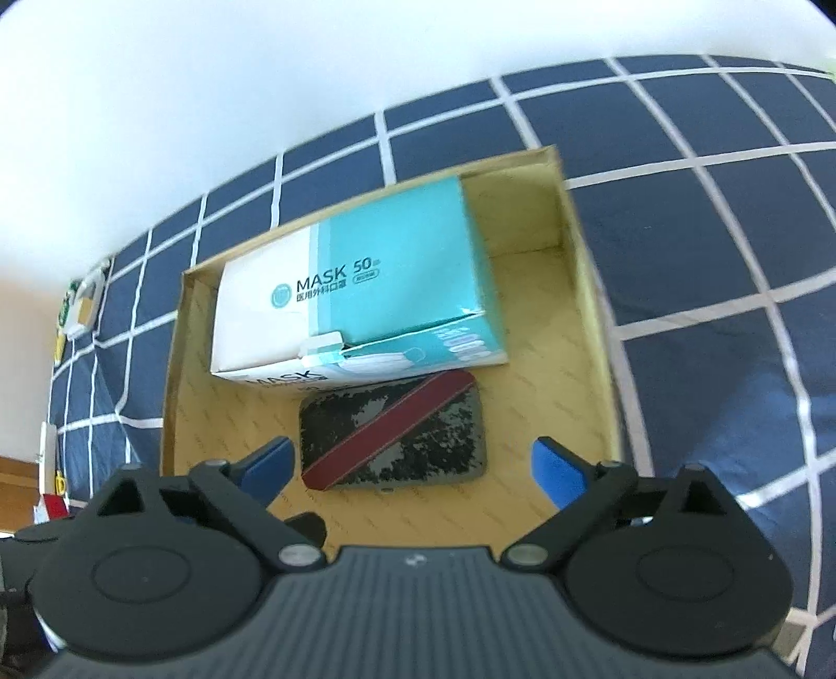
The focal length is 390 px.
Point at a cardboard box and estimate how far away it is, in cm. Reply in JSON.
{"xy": [381, 291], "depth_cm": 22.6}
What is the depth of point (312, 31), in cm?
32.0
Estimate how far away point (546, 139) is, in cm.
34.4
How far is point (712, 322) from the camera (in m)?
0.242
